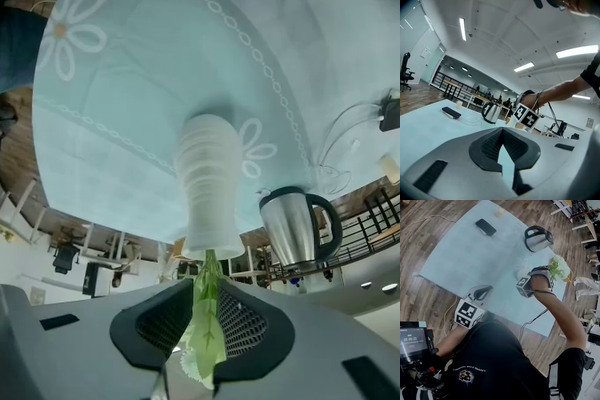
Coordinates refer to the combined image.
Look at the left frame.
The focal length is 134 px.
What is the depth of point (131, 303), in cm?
6.2
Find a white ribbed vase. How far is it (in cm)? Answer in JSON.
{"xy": [210, 185], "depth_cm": 13.0}
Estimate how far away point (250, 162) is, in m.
0.263
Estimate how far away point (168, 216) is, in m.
0.460
